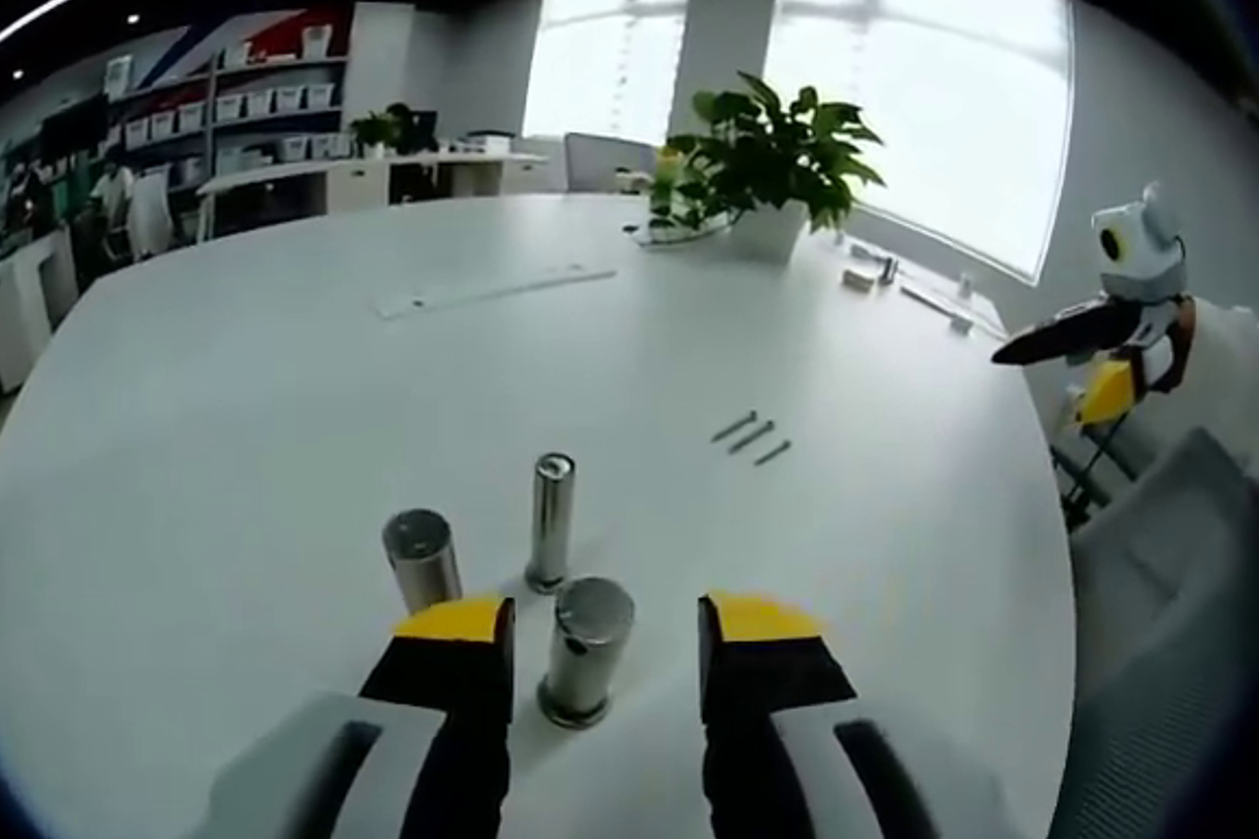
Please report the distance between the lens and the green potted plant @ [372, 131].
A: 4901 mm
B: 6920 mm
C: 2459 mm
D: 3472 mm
C
